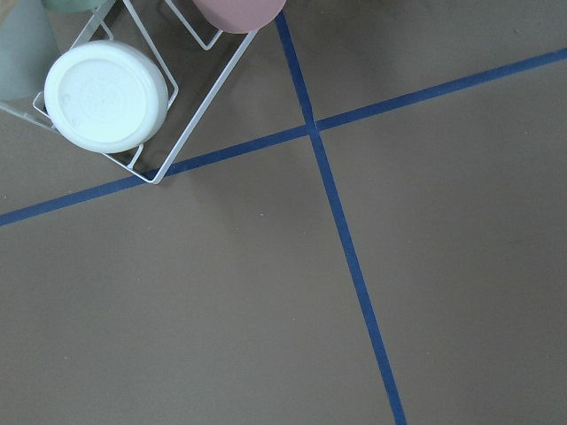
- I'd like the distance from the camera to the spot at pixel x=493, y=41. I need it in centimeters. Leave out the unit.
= 37.8
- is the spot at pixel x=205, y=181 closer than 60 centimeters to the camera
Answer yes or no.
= yes
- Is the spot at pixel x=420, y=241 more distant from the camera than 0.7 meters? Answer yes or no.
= no
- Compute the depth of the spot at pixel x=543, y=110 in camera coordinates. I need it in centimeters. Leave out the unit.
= 37.7
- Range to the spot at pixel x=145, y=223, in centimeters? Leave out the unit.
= 37.7
